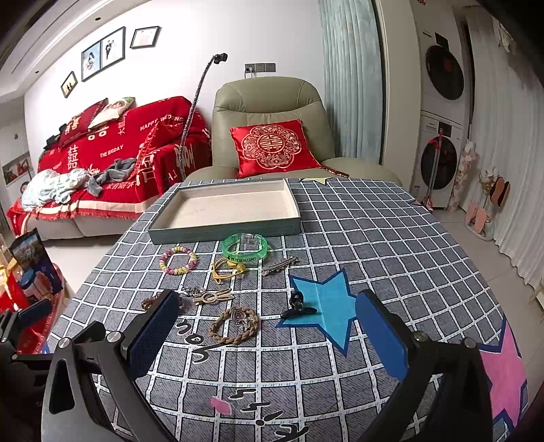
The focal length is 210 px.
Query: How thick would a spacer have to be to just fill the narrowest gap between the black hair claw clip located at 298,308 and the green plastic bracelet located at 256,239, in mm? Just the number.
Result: 89
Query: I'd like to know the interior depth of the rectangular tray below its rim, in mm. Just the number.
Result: 30
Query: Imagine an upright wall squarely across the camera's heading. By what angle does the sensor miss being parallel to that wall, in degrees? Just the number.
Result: 31
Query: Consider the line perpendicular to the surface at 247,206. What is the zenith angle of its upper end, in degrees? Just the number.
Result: 1
